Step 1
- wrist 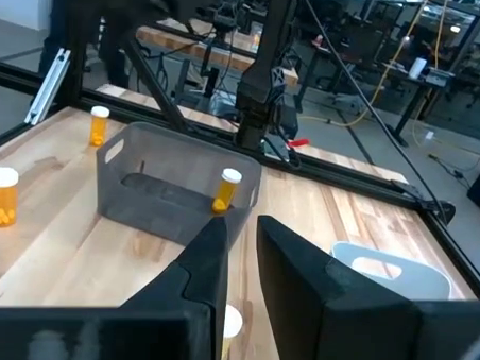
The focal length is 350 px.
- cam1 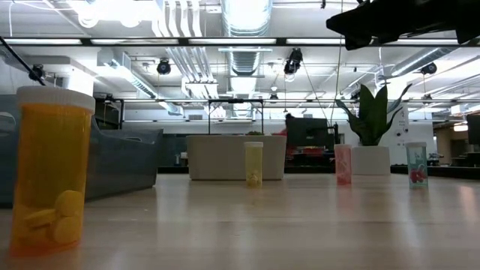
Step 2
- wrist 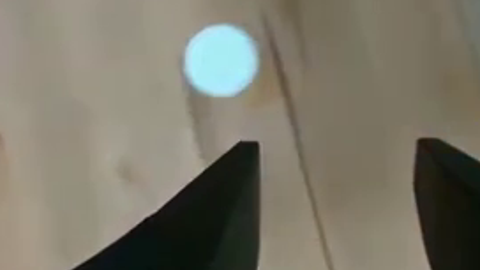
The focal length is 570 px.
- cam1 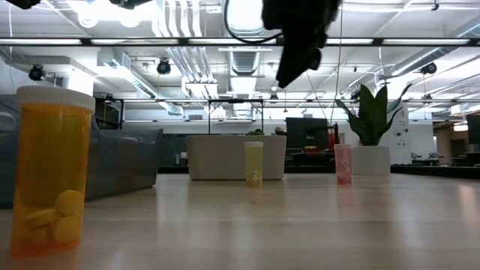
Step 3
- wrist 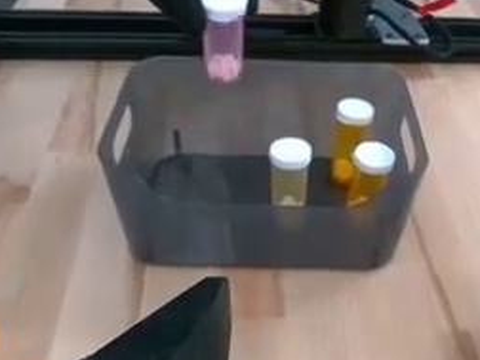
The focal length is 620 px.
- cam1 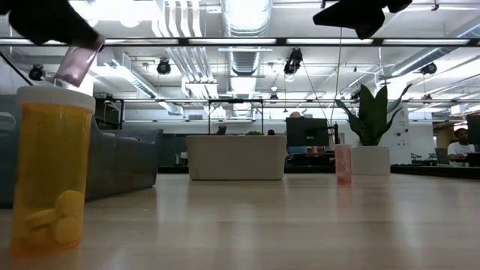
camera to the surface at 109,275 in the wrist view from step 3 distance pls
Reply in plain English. The estimated depth of the surface at 109,275 in the wrist view from step 3 from the camera is 40.0 cm.
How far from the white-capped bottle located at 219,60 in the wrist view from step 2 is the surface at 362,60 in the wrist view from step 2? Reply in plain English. The surface at 362,60 in the wrist view from step 2 and the white-capped bottle located at 219,60 in the wrist view from step 2 are 8.1 cm apart.
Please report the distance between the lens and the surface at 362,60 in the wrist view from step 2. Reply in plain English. From the lens, the surface at 362,60 in the wrist view from step 2 is about 25.6 cm away.
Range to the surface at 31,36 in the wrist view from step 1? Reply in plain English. The depth of the surface at 31,36 in the wrist view from step 1 is 362.1 cm.
